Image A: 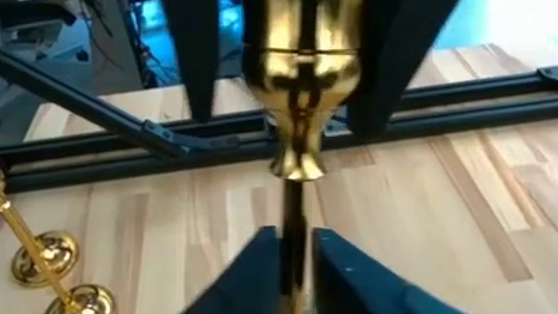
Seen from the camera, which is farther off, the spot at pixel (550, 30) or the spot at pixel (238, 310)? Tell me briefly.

The spot at pixel (550, 30) is deeper.

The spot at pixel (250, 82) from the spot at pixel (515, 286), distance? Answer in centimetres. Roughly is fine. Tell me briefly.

Close to 39 cm.

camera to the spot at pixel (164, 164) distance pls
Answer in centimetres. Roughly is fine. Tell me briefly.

I'd estimate 53 cm.

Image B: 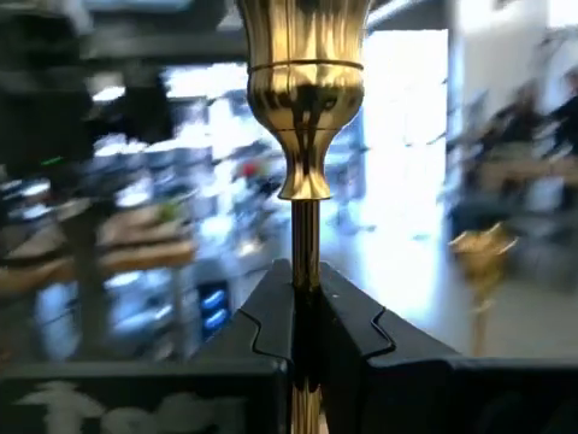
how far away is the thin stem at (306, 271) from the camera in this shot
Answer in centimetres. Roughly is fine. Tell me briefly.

It's roughly 9 cm from the lens.

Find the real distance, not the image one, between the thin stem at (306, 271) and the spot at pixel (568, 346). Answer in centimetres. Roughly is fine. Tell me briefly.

Roughly 270 cm in a straight line.

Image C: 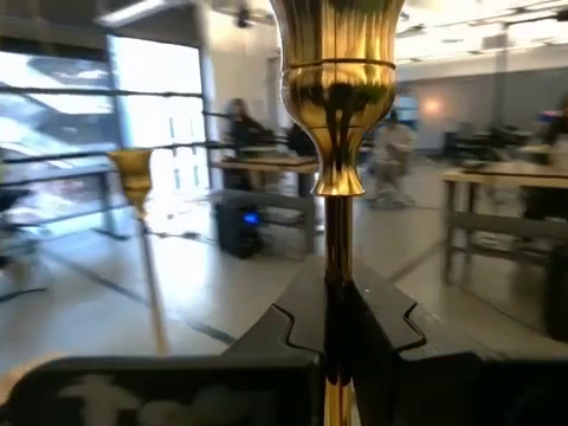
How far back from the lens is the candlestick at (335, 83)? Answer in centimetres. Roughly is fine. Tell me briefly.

It's roughly 7 cm from the lens.

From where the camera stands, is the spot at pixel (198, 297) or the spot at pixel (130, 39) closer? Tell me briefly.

The spot at pixel (198, 297) is closest.

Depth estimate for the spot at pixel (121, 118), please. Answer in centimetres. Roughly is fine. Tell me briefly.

The spot at pixel (121, 118) sits about 505 cm away.

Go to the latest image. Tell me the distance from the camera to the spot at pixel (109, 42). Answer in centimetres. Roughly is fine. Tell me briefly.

I'd estimate 491 cm.

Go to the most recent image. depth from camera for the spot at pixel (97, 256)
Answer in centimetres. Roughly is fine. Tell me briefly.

Maybe 382 cm.

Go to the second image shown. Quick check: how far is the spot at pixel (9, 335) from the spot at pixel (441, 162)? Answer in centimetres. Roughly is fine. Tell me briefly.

Approximately 420 cm.

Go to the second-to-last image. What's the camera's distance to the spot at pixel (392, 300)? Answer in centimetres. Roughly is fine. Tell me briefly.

Depth: 286 cm.

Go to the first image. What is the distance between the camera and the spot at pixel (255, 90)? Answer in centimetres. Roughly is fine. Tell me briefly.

Somewhere near 8 cm.

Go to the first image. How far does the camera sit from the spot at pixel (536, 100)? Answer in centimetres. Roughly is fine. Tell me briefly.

The spot at pixel (536, 100) sits about 55 cm away.

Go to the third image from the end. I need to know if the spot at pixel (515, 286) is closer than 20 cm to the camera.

nope

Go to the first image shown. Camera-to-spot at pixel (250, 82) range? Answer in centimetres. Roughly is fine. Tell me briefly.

Its depth is about 8 cm.

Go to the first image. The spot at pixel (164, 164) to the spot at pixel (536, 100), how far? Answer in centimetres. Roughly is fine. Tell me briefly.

Approximately 44 cm.

